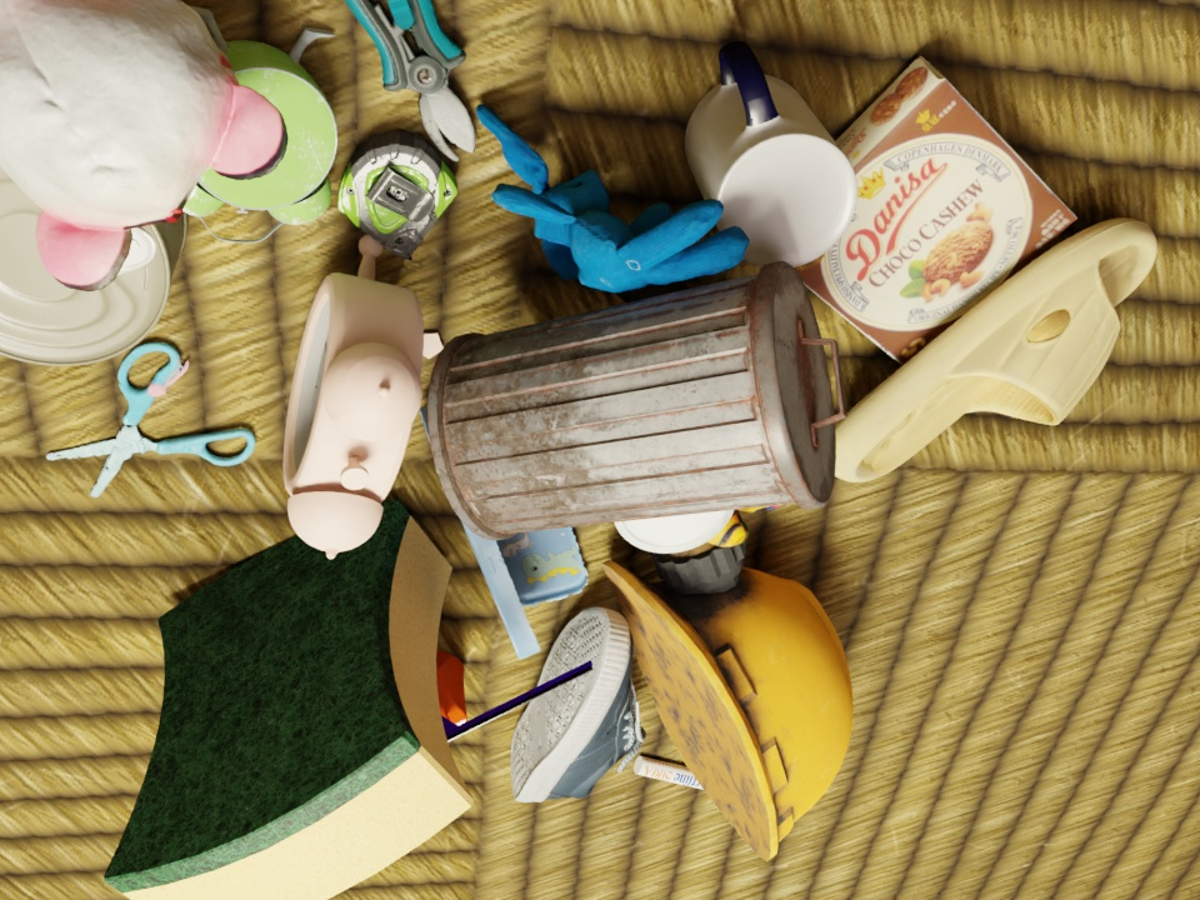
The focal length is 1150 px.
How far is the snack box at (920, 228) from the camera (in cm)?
72.2
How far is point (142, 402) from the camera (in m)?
0.741
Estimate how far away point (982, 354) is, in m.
0.716
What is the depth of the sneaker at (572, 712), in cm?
90.8
